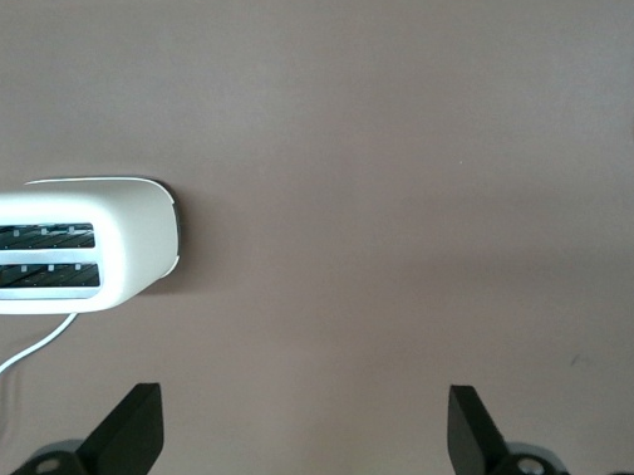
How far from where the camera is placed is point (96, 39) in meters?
0.61

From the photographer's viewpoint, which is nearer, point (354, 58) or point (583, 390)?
point (354, 58)

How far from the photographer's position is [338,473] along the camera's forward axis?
2.347 ft

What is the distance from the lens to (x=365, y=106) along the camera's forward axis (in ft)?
2.00

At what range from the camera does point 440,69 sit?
23.35 inches

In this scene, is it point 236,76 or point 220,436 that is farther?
point 220,436

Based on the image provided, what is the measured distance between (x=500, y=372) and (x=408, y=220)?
25.1cm

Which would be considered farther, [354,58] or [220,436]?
[220,436]

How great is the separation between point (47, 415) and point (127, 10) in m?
0.58

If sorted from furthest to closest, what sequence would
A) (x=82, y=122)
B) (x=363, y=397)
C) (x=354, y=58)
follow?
(x=363, y=397) > (x=82, y=122) > (x=354, y=58)

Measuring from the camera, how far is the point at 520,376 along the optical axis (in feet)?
2.19

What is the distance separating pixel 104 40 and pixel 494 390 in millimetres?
693

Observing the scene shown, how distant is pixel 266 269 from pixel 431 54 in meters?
0.35

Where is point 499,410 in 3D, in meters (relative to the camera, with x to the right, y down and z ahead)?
(0.257, 0.244, 0.678)

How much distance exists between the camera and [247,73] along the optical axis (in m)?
0.61

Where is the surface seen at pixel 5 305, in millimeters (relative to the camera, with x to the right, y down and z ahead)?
(-329, 72, 524)

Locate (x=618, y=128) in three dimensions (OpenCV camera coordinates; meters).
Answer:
(0.380, -0.137, 0.592)

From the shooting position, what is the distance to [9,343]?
70.8cm

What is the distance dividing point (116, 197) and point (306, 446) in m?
0.44

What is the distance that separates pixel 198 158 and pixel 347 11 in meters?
0.26

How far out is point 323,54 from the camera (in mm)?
599

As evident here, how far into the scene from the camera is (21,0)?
611mm

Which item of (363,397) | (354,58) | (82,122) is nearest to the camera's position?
(354,58)
